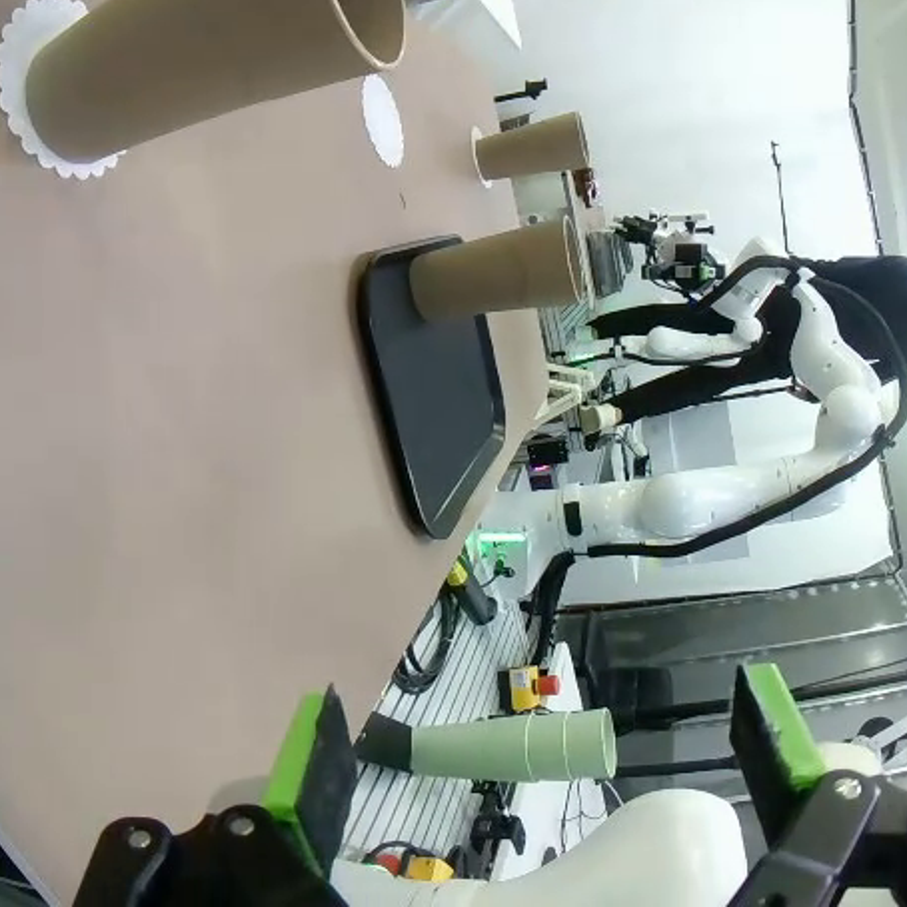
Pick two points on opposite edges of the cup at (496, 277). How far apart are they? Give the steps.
Actual size ≈ 7.0 cm
Edges: (490, 236), (502, 309)
Apparent size = √((502 − 490)² + (309 − 236)²) = 74 px
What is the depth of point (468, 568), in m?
1.074
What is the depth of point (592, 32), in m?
2.633
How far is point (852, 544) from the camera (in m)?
3.499
